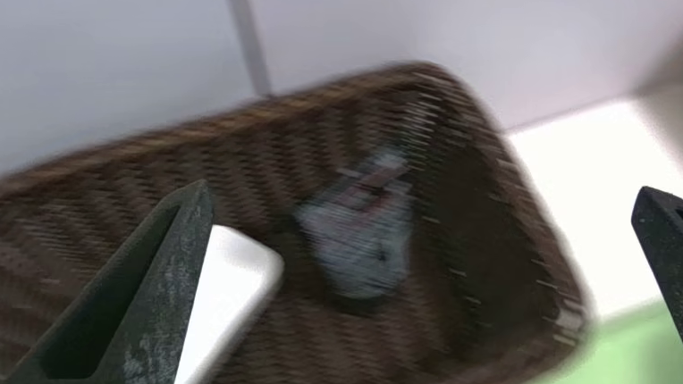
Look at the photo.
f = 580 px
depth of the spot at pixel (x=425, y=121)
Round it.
Approximately 36 centimeters
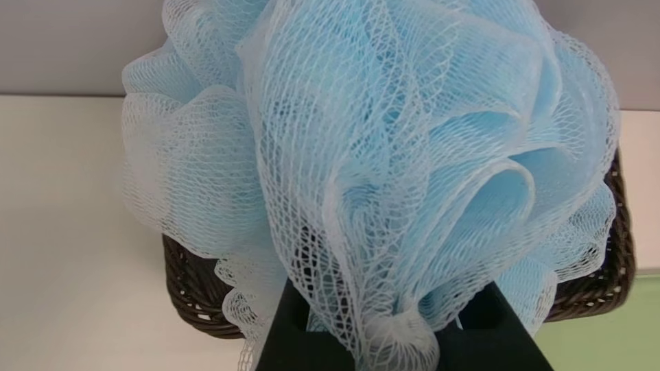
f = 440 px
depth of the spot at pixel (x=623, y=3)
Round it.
Approximately 30 centimeters
